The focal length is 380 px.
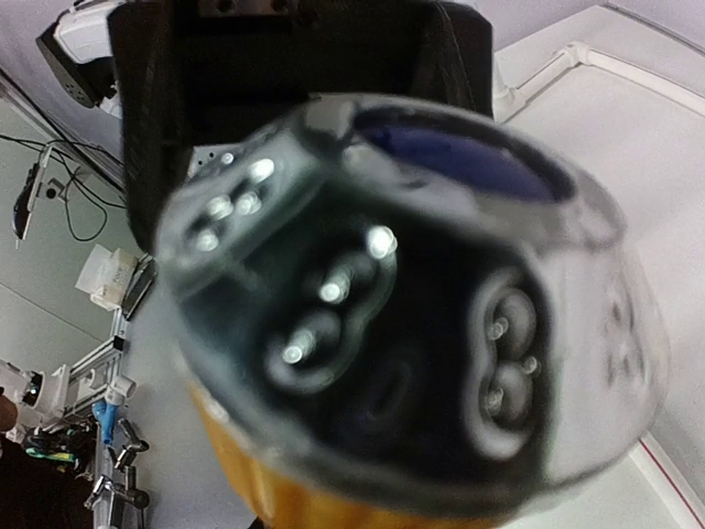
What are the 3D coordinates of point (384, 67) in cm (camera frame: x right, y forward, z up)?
(1.5, 12.6, 7.3)

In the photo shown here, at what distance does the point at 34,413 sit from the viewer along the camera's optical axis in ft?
2.261

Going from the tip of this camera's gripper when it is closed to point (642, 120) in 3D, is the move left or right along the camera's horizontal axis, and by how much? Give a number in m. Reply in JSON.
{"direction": "right", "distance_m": 0.385}

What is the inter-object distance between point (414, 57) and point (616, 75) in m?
0.526

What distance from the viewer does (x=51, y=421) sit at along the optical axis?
2.323ft

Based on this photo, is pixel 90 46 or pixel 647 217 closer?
pixel 90 46

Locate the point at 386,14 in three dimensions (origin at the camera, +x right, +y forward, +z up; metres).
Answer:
(0.014, 0.110, 0.085)

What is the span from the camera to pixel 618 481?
0.220 meters

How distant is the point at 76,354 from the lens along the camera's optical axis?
1.543 meters

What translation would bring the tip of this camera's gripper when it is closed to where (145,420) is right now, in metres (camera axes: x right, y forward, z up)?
(-0.345, 0.464, -0.217)

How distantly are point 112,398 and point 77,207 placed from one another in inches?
17.17

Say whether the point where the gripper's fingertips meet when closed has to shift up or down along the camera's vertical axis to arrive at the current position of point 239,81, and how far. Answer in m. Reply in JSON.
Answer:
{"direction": "up", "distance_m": 0.120}

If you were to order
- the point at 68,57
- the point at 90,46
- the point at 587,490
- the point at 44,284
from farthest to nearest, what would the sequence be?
1. the point at 44,284
2. the point at 68,57
3. the point at 90,46
4. the point at 587,490

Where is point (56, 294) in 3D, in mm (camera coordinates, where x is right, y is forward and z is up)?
(-1250, 1321, -128)

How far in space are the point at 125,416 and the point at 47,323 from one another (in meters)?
1.236

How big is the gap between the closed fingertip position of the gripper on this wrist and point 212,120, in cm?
12.8

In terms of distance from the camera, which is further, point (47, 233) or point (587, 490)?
point (47, 233)

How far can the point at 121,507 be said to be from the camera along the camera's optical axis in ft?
1.527

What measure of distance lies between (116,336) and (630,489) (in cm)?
89.6

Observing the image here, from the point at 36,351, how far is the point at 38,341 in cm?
8.4

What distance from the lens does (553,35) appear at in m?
0.532

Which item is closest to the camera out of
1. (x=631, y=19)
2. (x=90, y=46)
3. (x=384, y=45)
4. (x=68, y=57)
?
(x=384, y=45)

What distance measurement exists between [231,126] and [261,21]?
0.044 m

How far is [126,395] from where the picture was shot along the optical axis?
0.584m

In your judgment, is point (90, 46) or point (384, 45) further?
point (90, 46)

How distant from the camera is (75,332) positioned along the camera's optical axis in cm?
147.2

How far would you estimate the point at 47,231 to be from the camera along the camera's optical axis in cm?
114.8
